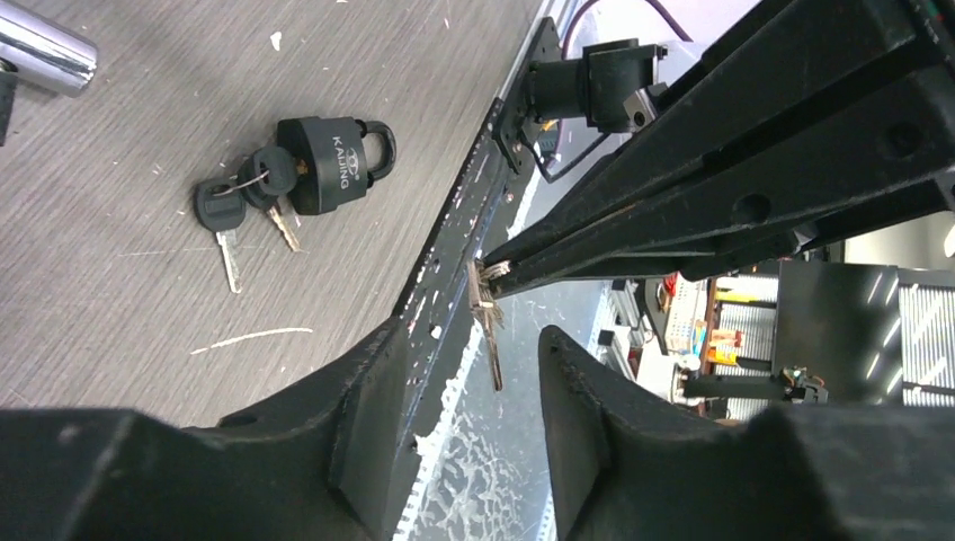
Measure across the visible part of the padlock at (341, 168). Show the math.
True size: about 5.1 cm
Endpoints: (330, 118), (349, 201)
Apparent size = sqrt((349 - 330)^2 + (201 - 118)^2) = 85 px
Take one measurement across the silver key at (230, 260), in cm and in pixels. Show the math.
True size: about 3.5 cm
Endpoints: (225, 232), (237, 292)
Apparent size = sqrt((237 - 225)^2 + (292 - 232)^2) = 61 px
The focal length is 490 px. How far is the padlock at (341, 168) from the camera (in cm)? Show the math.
Depth = focal length * true size / apparent size = 490 * 5.1 / 85 = 29.4 cm
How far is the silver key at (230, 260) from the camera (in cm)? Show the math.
Depth = focal length * true size / apparent size = 490 * 3.5 / 61 = 28.1 cm
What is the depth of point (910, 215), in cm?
13.2
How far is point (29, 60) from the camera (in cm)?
17.7
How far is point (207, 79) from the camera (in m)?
0.251
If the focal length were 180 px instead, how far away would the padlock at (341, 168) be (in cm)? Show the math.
Depth = focal length * true size / apparent size = 180 * 5.1 / 85 = 10.8 cm
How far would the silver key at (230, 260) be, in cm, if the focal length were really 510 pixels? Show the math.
Depth = focal length * true size / apparent size = 510 * 3.5 / 61 = 29.3 cm
